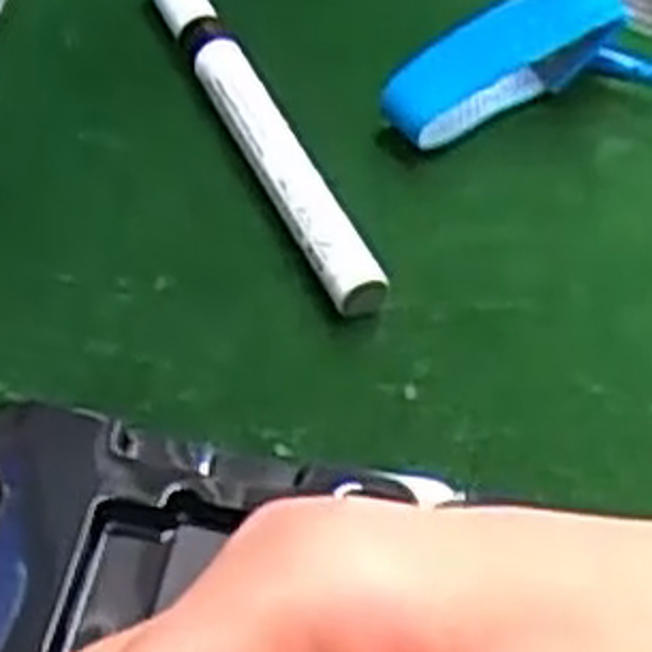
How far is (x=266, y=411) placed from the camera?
1.242 feet

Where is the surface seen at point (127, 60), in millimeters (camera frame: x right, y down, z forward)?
(-61, -81, 456)

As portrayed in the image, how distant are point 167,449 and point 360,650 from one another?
0.526 feet

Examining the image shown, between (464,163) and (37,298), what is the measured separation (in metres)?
0.132

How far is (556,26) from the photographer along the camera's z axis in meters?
0.434

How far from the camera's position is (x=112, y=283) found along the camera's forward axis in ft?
1.319

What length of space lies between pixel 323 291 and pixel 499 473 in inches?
2.65

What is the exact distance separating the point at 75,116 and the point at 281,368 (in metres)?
0.112

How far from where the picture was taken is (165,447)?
1.141 ft

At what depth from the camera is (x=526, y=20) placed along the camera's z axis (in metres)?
0.433

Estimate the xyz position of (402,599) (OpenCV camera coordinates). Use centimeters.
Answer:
(1.0, 3.5, 19.2)

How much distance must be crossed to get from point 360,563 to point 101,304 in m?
0.214

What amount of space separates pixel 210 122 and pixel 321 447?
0.368 ft

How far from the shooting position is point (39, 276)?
0.402 m

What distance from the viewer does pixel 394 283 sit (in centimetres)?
40.5

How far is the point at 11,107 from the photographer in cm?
43.9

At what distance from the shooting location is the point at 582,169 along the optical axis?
44.8 centimetres

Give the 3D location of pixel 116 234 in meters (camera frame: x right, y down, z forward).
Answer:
(-0.058, -0.026, 0.414)
